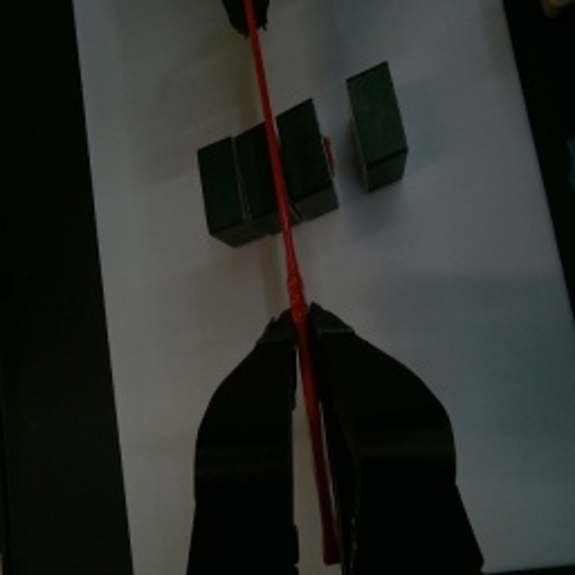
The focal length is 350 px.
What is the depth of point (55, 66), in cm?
26.9
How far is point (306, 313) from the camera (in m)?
0.126
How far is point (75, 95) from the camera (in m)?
0.264
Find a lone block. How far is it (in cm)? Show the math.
Position in the image: (376, 124)
Edge pixels: (352, 132), (401, 122)
Size in pixels = √((401 − 352)² + (132 − 122)²) = 50 px
True size ≈ 2.4 cm
Depth = focal length × true size ÷ size in pixels = 350 × 2.4 ÷ 50 = 16.8 cm
